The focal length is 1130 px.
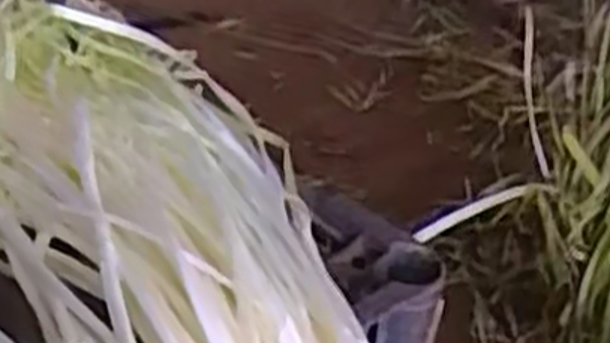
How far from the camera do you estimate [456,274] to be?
117.9cm

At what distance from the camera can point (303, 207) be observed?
28.95 inches

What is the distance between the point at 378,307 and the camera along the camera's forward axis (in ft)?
2.21

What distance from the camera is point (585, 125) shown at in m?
0.81

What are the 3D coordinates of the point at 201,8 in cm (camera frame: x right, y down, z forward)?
(-13.8, -21.7, 151.3)

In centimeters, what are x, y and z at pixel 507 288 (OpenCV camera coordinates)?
(20.6, 12.0, 116.6)

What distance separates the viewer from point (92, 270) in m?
0.62

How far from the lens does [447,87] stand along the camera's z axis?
149.4cm

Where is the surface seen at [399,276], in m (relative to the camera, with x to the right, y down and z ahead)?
(0.058, 0.065, 0.697)

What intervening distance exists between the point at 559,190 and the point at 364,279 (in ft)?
0.67

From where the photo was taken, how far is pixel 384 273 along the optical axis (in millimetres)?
702

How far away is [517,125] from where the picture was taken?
1367 mm

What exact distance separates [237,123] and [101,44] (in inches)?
4.46

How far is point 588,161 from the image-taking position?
30.95 inches

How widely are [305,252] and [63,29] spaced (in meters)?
0.27
